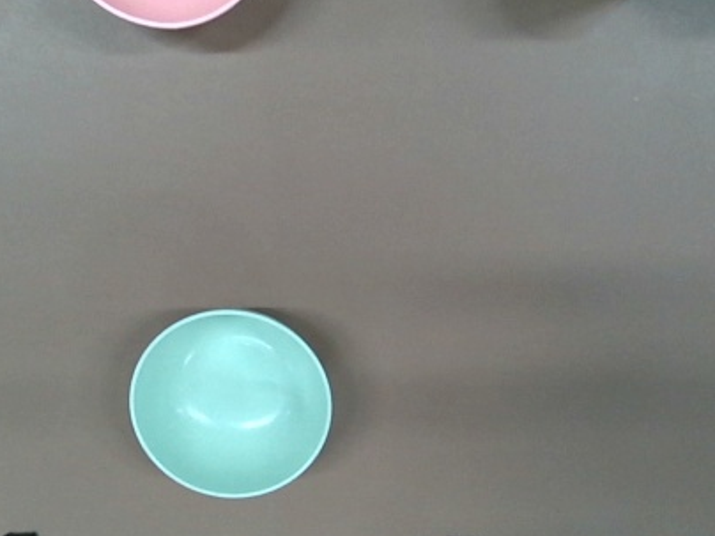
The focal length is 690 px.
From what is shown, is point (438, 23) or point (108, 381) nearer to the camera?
point (438, 23)

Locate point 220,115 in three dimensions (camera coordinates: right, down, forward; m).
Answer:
(-0.092, -0.102, 0.458)

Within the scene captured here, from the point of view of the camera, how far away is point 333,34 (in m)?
0.453

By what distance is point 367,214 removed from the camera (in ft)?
1.572

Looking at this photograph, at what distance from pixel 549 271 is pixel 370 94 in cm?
17.6

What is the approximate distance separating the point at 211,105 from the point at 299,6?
0.085m

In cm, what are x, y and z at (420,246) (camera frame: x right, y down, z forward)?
(4.3, -1.4, 48.7)

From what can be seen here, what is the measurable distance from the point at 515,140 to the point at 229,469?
0.303m

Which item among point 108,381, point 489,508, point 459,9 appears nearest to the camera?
point 459,9

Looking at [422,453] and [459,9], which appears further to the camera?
[422,453]

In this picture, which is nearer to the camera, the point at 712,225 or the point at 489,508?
the point at 712,225

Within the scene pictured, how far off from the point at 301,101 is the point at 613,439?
1.114 ft

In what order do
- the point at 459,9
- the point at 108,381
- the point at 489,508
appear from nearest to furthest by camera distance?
the point at 459,9
the point at 108,381
the point at 489,508

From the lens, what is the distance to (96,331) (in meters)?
0.482

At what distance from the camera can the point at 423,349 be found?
50.3cm

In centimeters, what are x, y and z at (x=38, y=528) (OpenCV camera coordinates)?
(-25.3, 20.6, 51.0)

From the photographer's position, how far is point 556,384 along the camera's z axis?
516 mm

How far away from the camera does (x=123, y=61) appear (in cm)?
44.5

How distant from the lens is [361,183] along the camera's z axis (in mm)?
475

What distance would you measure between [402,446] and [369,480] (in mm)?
38

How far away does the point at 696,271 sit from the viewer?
1.658 feet

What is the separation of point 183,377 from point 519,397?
248 mm

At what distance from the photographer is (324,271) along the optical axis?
486 mm
